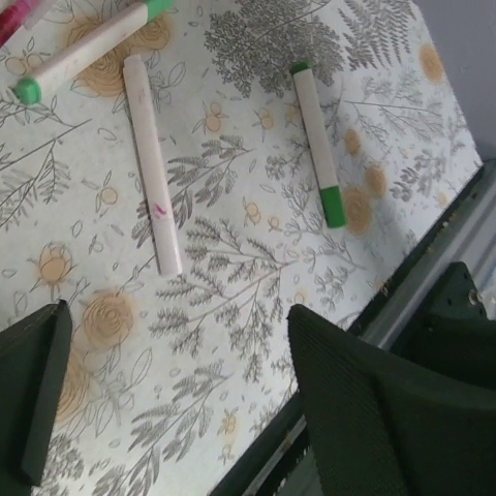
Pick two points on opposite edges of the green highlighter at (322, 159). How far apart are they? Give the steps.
Actual size ≈ 12.1 cm
Edge pixels: (299, 63), (338, 226)
Size in pixels = √((338 − 299)² + (226 − 63)²) = 168 px
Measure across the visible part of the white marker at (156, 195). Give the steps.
Actual size ≈ 12.1 cm
Edge pixels: (132, 56), (171, 275)
Size in pixels = √((171 − 132)² + (275 − 56)²) = 222 px
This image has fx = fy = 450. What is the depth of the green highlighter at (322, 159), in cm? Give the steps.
Distance = focal length × actual size ÷ size in pixels = 450 × 12.1 ÷ 168 = 32.4 cm
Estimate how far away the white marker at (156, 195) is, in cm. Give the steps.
Distance = focal length × actual size ÷ size in pixels = 450 × 12.1 ÷ 222 = 24.5 cm
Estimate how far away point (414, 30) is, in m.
0.434
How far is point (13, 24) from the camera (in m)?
0.211
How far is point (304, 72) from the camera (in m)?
0.318
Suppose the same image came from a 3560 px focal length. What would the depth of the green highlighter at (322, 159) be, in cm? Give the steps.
Distance = focal length × actual size ÷ size in pixels = 3560 × 12.1 ÷ 168 = 256.4 cm
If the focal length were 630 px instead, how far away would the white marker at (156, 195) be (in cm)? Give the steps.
Distance = focal length × actual size ÷ size in pixels = 630 × 12.1 ÷ 222 = 34.3 cm
